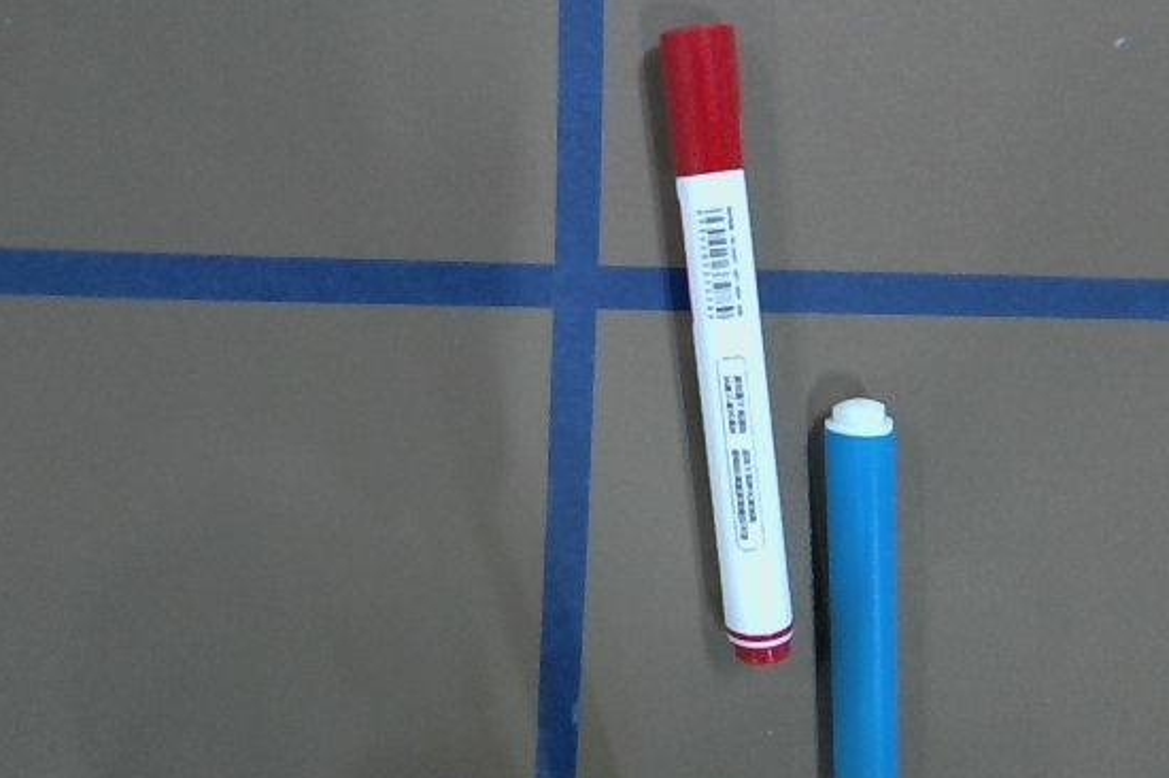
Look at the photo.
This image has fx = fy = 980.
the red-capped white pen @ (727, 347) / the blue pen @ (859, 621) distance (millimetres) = 73
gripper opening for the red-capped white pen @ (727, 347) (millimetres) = 15
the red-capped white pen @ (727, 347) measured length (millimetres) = 142
